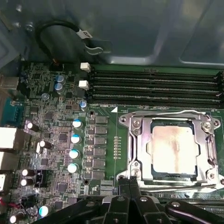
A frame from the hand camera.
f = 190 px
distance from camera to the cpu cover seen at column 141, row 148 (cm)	17.1
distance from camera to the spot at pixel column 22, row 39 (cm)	15.5
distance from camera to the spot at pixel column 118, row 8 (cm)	13.9
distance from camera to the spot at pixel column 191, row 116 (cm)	18.3
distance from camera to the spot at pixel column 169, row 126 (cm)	17.5
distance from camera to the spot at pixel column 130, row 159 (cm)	17.1
